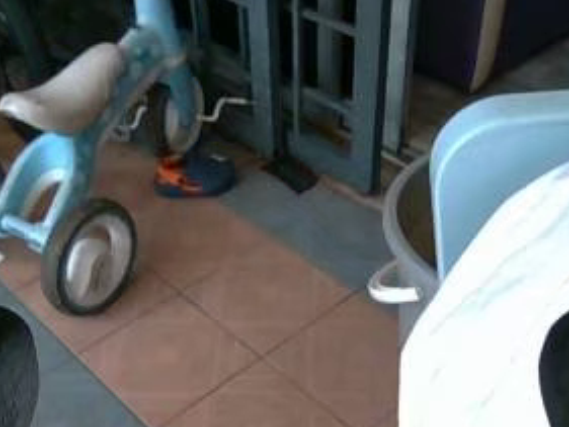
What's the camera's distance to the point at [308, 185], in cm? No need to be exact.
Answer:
142
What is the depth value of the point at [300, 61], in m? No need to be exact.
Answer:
1.37
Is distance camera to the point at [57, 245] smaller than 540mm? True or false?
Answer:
False
